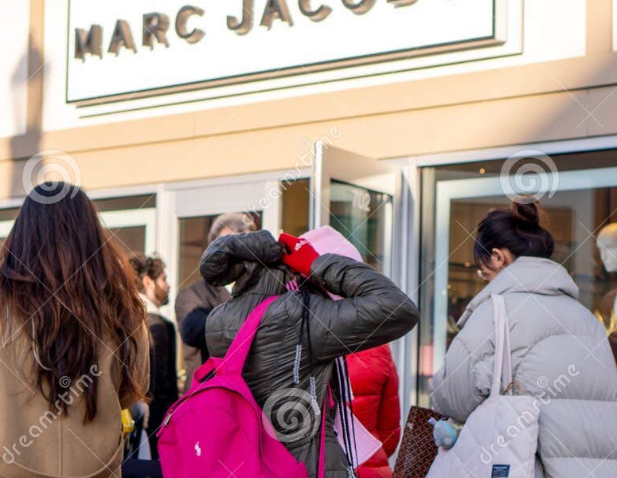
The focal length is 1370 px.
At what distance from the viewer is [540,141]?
7.71 m

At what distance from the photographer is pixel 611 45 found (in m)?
7.48

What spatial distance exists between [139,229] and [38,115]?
1340mm

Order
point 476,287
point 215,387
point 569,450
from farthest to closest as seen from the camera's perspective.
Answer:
point 476,287, point 569,450, point 215,387

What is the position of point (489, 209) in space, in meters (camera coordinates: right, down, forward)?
(1.06, -0.18, 8.06)

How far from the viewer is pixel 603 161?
24.7ft

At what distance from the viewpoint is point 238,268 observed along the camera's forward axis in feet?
13.2

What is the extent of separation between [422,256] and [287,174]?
108cm

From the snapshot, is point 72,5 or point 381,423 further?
point 72,5

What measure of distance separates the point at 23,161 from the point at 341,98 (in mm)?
3086

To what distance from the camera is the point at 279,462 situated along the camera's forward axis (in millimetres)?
3699

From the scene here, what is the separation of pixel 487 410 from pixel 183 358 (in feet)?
16.1

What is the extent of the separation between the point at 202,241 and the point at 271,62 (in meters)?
1.34

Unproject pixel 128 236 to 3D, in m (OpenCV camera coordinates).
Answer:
(-1.29, -0.02, 10.03)

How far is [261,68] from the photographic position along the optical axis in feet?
29.8

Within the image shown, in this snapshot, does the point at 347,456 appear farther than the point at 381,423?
No

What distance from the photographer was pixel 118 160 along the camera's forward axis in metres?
9.97

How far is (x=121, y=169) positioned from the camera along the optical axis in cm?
993

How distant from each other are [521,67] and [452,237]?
114 cm

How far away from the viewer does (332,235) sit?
433cm

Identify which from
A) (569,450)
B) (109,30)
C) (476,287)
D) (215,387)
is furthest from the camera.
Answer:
(109,30)

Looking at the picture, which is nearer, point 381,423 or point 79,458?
point 79,458

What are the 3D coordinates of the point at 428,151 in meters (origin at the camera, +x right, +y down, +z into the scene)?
(0.72, -0.52, 8.21)
